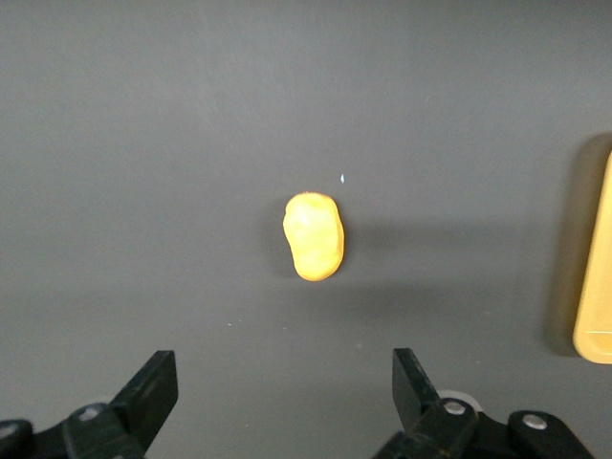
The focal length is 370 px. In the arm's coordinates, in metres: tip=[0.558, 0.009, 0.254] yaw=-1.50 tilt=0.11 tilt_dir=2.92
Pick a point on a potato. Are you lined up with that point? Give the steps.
Potato: at (314, 237)
Going straight down, the gripper lands at: (306, 252)
Error right in the picture: about 0.009 m
Error up in the picture: about 0.015 m
Picture right, in the arm's axes = (cos(yaw), sin(yaw)) = (cos(-1.50), sin(-1.50)) = (0.071, -0.997)
Picture up, in the arm's axes = (-sin(yaw), cos(yaw)) = (0.997, 0.071)
Move = error right * picture right + error up * picture up = 0.009 * (0.071, -0.997) + 0.015 * (0.997, 0.071) = (0.016, -0.008) m
Goal = tip + move = (0.558, 0.009) + (0.016, -0.008) = (0.574, 0.001) m
Distance to move = sqrt(0.016^2 + (-0.008)^2) = 0.018 m
Lined up (within 0.02 m)? 0.018 < 0.02, so yes
